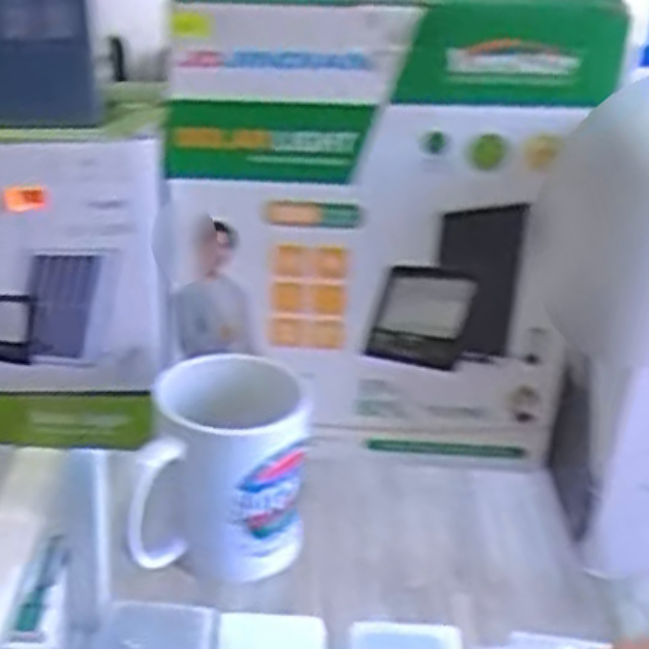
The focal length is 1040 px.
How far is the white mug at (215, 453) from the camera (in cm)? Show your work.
Opposite edges: (218, 353), (218, 581)
Physical size ≈ 12.5 cm
Size in the image = 581 − 353 = 228 px
Depth = focal length × physical size ÷ size in the image = 1040 × 12.5 ÷ 228 = 57.0 cm
